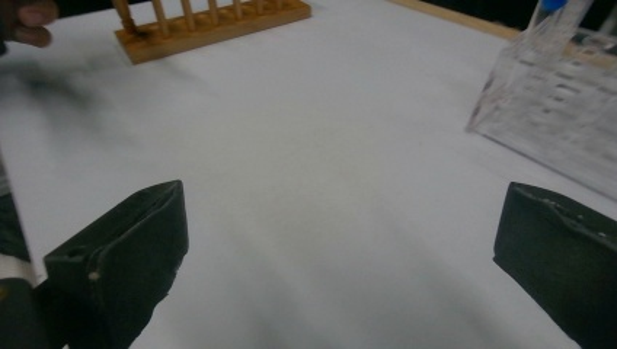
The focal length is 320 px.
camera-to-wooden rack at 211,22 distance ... 38.1 centimetres.
